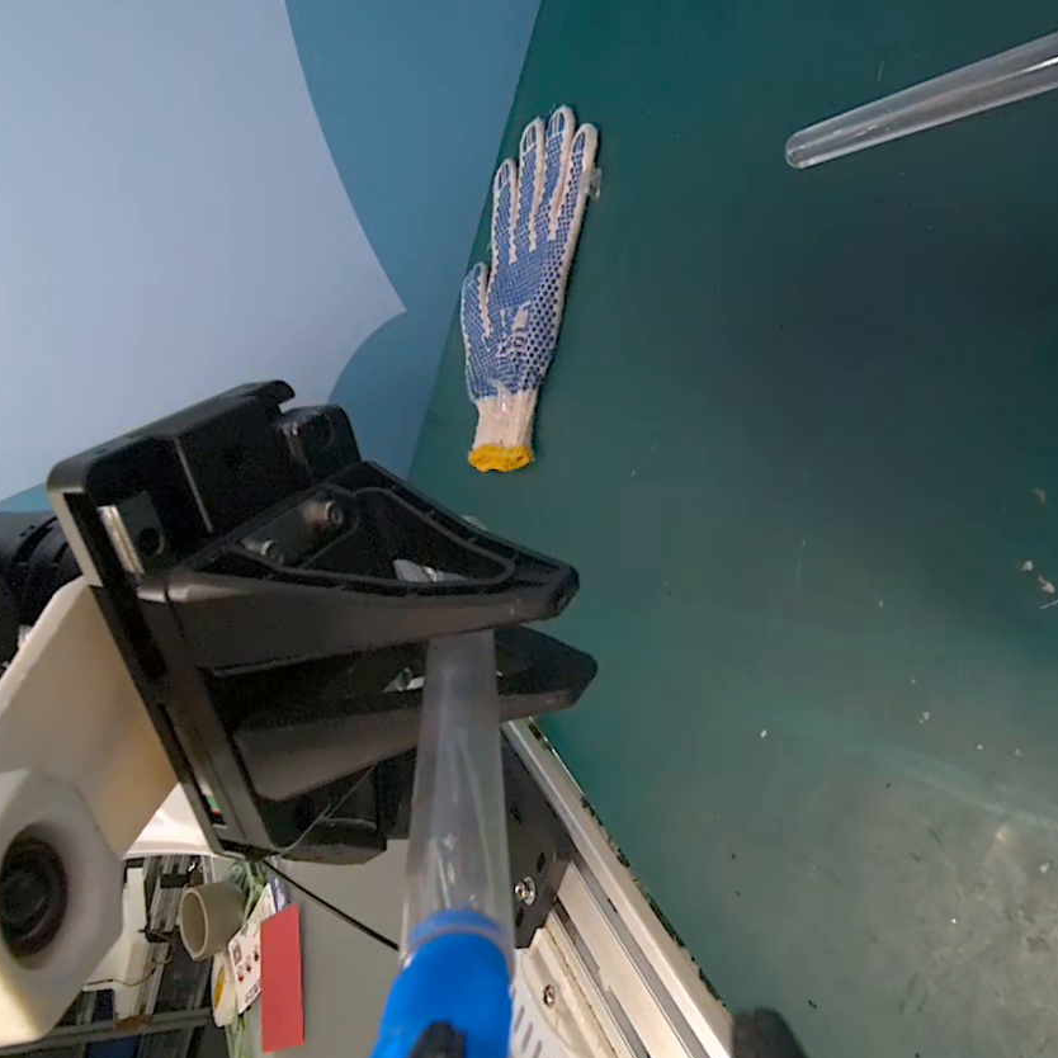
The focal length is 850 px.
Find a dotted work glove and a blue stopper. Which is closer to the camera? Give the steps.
Dotted work glove: at (516, 287), depth ≈ 55.8 cm
Blue stopper: at (457, 974), depth ≈ 10.3 cm
Comparison: 10.3 < 55.8
Closer: blue stopper
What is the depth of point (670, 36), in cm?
45.8
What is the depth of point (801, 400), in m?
0.350
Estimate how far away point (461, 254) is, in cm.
63.9
